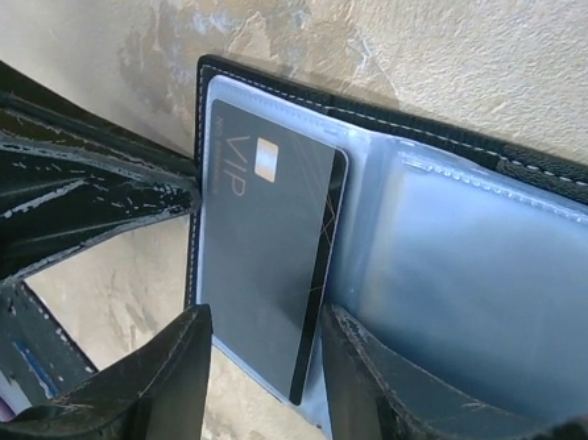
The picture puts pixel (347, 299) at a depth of 14.3 cm.
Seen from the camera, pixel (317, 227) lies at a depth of 14.2 cm.
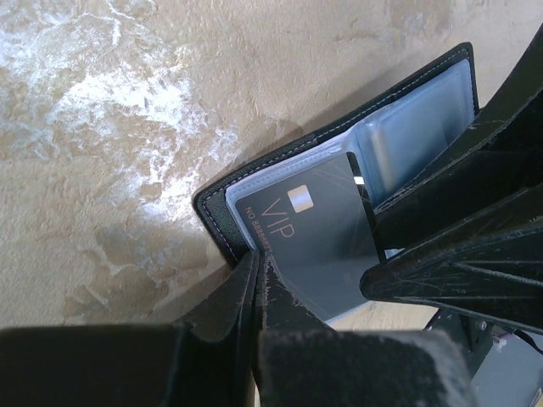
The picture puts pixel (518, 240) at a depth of 11.3 cm.
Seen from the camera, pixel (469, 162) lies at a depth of 13.4 cm.
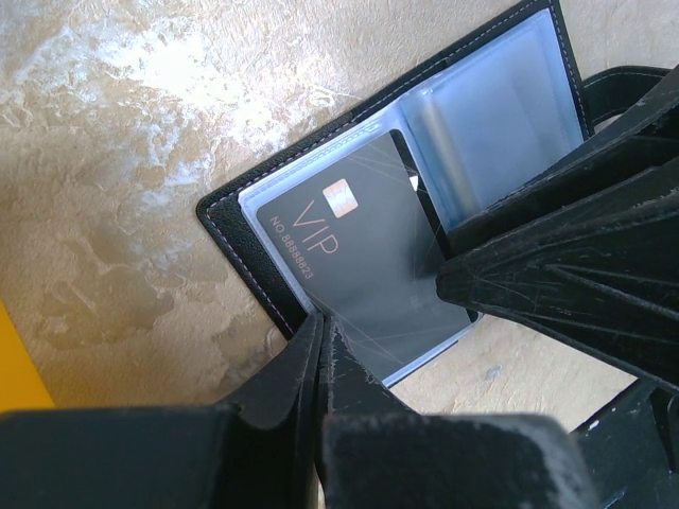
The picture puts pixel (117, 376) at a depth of 13.1 cm.
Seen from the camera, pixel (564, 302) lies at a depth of 12.0 cm.
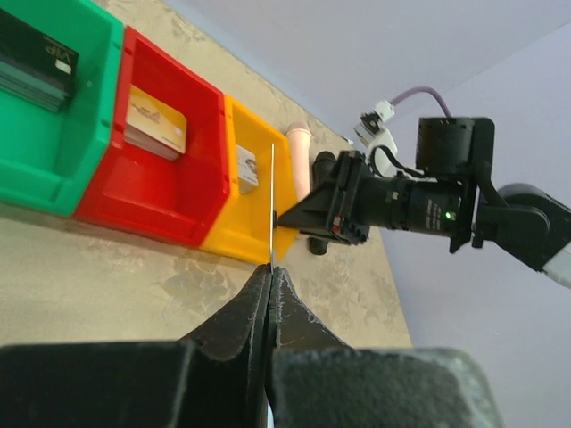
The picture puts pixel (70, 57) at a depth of 31.3 cm.
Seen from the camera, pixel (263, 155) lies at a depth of 47.6 cm.
